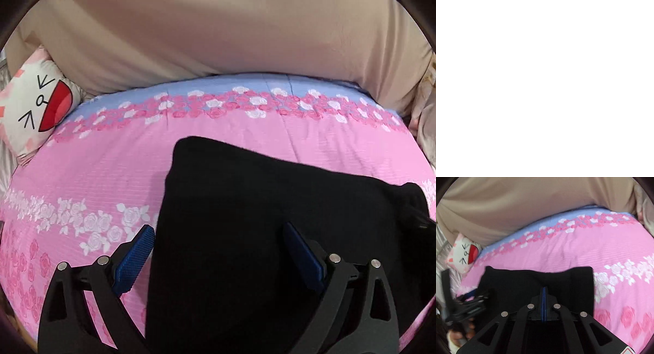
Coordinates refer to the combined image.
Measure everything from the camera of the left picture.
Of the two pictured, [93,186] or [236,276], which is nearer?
[236,276]

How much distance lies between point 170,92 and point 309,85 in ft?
1.229

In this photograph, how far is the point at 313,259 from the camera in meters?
0.068

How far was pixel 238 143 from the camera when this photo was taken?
0.764ft

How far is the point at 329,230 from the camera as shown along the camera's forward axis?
0.115 meters

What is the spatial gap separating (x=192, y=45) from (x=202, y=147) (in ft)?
0.985

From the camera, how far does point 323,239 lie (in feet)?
0.365

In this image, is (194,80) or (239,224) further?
(194,80)

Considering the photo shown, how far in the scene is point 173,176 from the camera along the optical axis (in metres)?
0.150

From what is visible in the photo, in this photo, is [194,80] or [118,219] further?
[194,80]

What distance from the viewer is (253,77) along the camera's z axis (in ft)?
1.263

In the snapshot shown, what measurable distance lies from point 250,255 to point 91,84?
642 millimetres

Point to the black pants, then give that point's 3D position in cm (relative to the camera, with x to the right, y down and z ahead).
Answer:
(272, 223), at (4.3, 3.6, 12.0)

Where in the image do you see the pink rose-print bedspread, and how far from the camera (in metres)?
(90, 174), 0.215 metres

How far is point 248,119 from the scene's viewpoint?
271 mm

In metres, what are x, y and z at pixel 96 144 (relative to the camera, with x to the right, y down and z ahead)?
(-0.239, -0.065, 0.268)

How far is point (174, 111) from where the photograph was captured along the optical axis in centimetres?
30.5

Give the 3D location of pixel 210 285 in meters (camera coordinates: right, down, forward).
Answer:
(-0.004, 0.073, 0.096)
